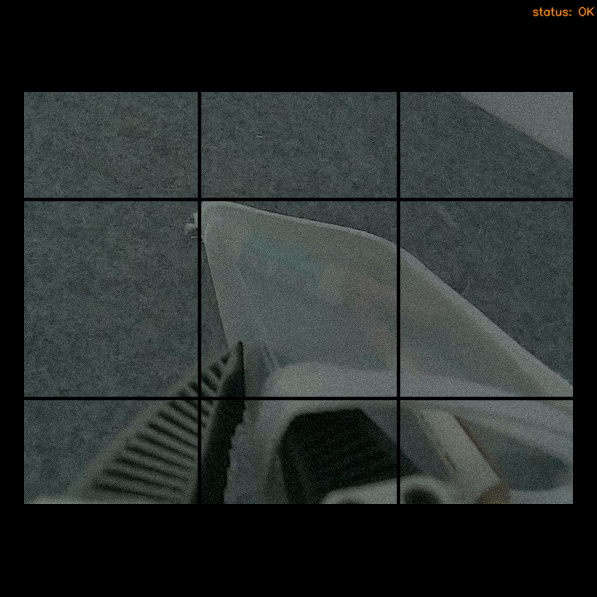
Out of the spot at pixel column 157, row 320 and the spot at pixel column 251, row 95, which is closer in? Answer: the spot at pixel column 157, row 320
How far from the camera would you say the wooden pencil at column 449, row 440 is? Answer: 107 mm
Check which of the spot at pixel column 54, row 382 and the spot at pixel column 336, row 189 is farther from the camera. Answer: the spot at pixel column 336, row 189
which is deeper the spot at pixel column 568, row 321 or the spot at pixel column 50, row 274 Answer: the spot at pixel column 568, row 321
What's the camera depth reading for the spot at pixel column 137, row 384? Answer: 232 mm
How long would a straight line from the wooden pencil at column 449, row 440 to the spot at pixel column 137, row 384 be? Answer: 175 mm
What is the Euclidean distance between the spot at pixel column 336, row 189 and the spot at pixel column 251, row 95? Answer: 90 mm
